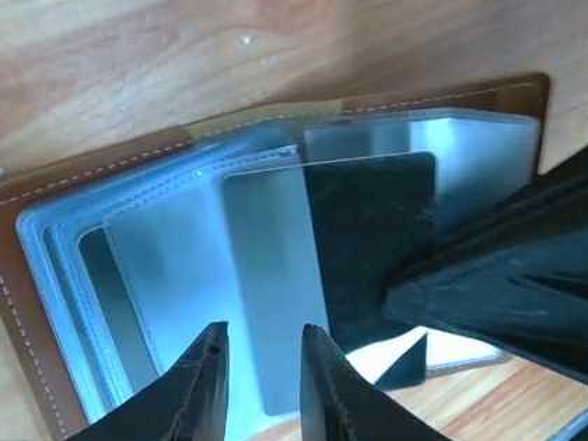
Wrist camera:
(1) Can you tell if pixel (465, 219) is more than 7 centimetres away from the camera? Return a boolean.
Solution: true
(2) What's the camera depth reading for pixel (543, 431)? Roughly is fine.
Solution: ~32 centimetres
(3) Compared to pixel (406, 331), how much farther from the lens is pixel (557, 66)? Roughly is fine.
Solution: ~4 centimetres
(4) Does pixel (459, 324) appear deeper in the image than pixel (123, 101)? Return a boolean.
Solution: true
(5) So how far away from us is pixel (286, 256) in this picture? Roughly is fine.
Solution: ~16 centimetres
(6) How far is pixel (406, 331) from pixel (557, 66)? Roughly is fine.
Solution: ~12 centimetres
